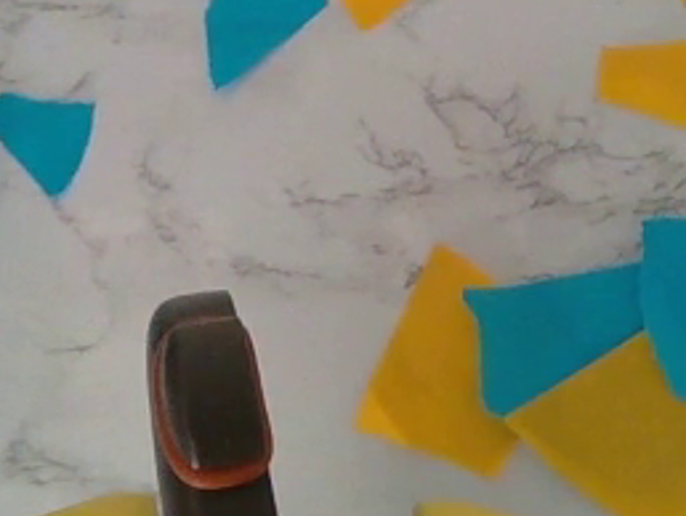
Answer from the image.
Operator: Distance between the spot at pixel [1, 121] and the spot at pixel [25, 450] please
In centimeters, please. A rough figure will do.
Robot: 12 cm.
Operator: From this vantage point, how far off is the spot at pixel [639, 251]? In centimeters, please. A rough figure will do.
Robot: 31 cm.
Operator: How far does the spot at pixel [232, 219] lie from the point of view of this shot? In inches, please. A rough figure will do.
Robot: 14 in.
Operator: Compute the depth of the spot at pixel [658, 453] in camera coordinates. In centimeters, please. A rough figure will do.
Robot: 29 cm.
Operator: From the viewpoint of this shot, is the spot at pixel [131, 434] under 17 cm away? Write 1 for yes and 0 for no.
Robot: 0
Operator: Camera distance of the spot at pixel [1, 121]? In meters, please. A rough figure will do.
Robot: 0.38 m.
